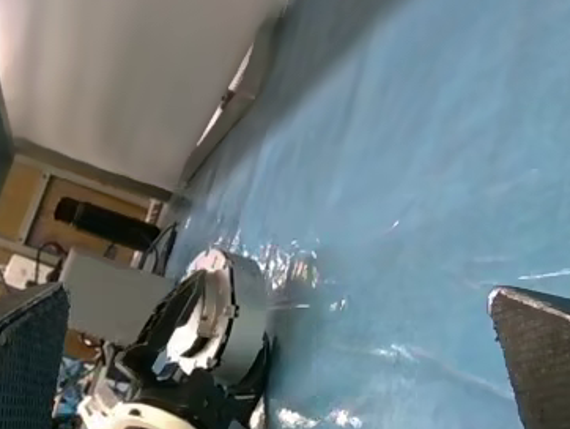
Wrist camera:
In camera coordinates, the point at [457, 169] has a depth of 11.0 in.
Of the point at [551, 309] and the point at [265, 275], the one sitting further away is the point at [265, 275].
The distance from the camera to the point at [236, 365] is 15.3 in.
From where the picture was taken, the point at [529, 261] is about 8.6 in away.
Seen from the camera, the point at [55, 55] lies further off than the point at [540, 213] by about 27.6 in.
